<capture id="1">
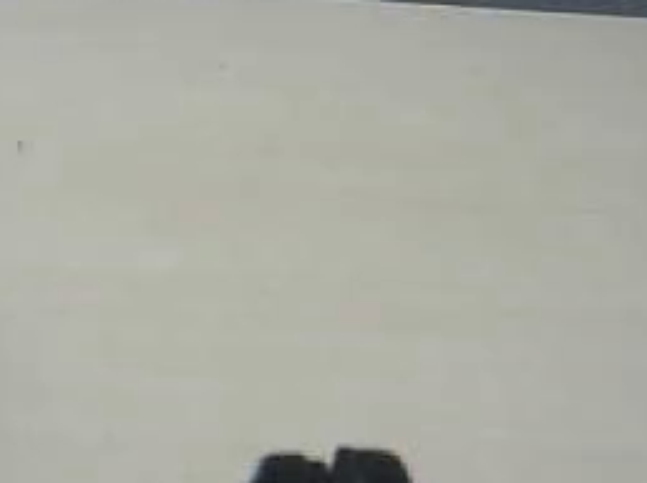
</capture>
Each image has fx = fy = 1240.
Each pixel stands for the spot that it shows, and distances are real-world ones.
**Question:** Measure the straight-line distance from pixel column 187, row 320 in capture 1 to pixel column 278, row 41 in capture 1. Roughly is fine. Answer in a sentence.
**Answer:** The direct distance between pixel column 187, row 320 in capture 1 and pixel column 278, row 41 in capture 1 works out to 22cm.

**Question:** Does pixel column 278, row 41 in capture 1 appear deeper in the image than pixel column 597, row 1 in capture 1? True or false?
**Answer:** False.

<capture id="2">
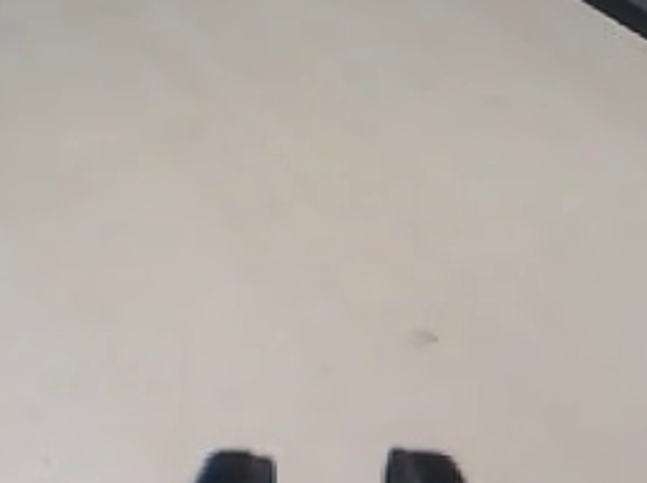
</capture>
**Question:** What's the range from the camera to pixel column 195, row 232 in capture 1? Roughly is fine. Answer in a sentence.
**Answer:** Pixel column 195, row 232 in capture 1 is at a depth of 46cm.

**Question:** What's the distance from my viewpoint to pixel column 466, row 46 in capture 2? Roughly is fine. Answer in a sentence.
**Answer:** Pixel column 466, row 46 in capture 2 is at a depth of 54cm.

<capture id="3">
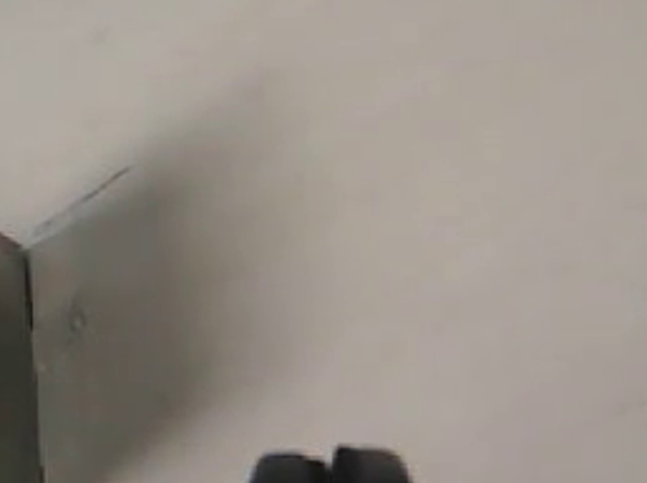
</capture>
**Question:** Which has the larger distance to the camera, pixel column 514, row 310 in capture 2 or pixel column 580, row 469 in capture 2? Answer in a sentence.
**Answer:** From the camera's viewpoint, the farther of pixel column 514, row 310 in capture 2 and pixel column 580, row 469 in capture 2 is pixel column 514, row 310 in capture 2.

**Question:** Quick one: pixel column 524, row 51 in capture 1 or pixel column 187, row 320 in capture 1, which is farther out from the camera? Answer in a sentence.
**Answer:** Between pixel column 187, row 320 in capture 1 and pixel column 524, row 51 in capture 1, the object deeper in the scene is pixel column 524, row 51 in capture 1.

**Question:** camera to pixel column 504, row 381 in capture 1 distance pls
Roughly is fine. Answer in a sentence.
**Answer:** Relative to the camera, pixel column 504, row 381 in capture 1 sits at a depth of 41cm.

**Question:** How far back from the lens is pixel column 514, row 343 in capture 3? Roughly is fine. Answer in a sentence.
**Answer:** From where the picture was taken, pixel column 514, row 343 in capture 3 is about 28cm away.

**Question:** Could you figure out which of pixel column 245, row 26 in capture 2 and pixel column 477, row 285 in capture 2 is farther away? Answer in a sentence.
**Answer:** Comparing pixel column 245, row 26 in capture 2 with pixel column 477, row 285 in capture 2, the object at greater depth is pixel column 245, row 26 in capture 2.

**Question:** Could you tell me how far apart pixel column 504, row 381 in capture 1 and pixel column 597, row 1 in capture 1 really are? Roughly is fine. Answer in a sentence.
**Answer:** A string stretched from pixel column 504, row 381 in capture 1 to pixel column 597, row 1 in capture 1 would measure 73cm.

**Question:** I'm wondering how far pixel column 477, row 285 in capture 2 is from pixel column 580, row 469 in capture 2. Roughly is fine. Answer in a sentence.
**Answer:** distance from pixel column 580, row 469 in capture 2 to pixel column 477, row 285 in capture 2 is roughly 8cm

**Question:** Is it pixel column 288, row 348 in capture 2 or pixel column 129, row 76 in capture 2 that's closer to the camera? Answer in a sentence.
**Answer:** Of the two, pixel column 288, row 348 in capture 2 and pixel column 129, row 76 in capture 2, the one nearest the camera is pixel column 288, row 348 in capture 2.

